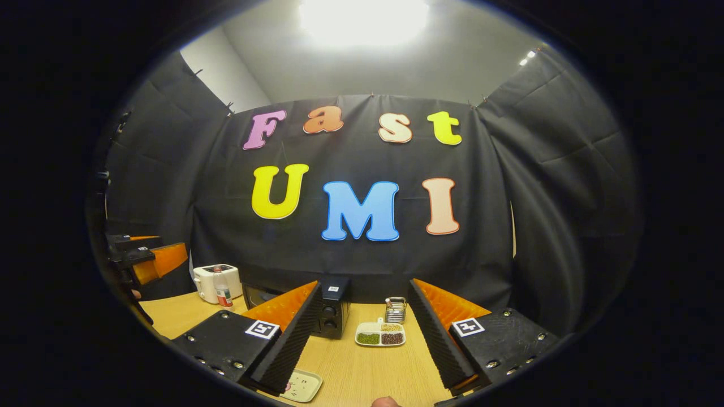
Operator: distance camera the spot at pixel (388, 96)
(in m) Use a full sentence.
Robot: The spot at pixel (388, 96) lies at roughly 1.058 m from the camera.
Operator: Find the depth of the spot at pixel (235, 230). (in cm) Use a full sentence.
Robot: From the lens, the spot at pixel (235, 230) is about 81.1 cm away.
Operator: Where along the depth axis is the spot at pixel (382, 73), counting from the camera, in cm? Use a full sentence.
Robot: Looking through the camera, the spot at pixel (382, 73) is about 172.3 cm away.
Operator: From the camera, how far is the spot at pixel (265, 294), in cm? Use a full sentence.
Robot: The spot at pixel (265, 294) lies at roughly 43.4 cm from the camera.
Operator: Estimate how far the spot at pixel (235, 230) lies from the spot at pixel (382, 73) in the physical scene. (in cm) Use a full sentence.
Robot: Measured in 3D, the distance from the spot at pixel (382, 73) to the spot at pixel (235, 230) is 247.5 cm.
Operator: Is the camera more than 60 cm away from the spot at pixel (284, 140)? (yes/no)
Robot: Yes
